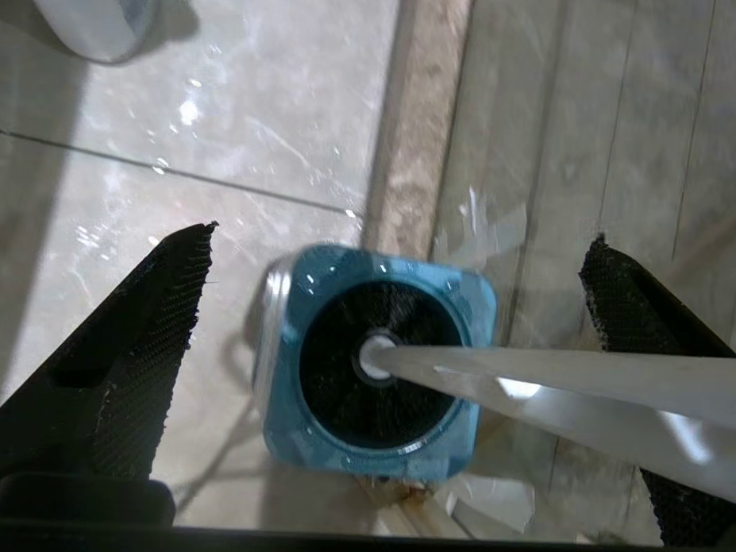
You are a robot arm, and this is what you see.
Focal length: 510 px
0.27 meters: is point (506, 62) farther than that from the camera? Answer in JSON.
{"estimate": true}

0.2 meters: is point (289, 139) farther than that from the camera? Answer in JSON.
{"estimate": true}

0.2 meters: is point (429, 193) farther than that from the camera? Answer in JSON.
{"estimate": true}

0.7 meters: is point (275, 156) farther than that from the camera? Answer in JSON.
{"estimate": false}

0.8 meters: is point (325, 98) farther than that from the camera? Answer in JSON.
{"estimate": false}

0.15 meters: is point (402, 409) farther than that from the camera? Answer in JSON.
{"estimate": true}

